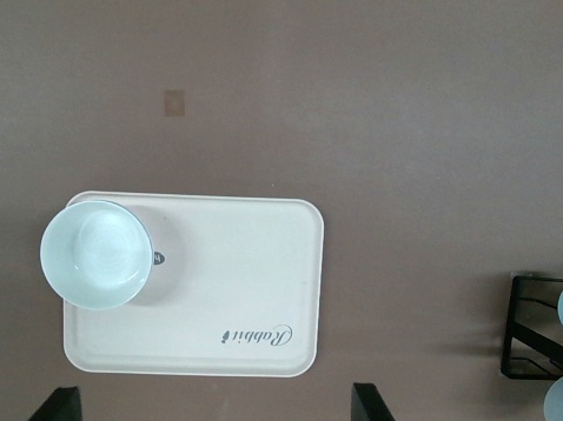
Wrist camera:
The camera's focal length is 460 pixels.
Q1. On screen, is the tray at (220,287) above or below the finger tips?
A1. above

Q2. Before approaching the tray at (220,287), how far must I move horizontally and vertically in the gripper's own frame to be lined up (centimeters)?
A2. 2.3 left, 5.3 down

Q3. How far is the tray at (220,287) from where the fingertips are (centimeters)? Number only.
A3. 39.5

